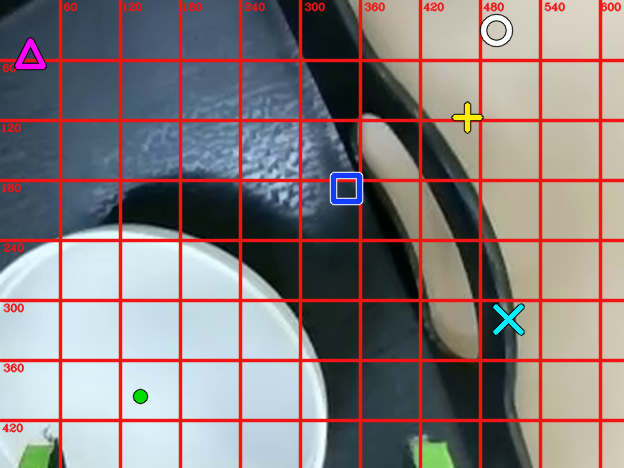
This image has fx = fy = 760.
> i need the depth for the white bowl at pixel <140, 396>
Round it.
It's 25 cm away.
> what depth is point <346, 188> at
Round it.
Point <346, 188> sits about 24 cm away.
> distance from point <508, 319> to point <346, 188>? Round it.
It comes to 7 cm.
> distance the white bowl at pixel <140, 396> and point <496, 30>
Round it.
It comes to 17 cm.
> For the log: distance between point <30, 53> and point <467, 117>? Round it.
It comes to 15 cm.
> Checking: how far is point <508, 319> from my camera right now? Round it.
That's 21 cm.
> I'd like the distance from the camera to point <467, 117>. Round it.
Approximately 23 cm.
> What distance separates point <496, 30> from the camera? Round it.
Maybe 23 cm.
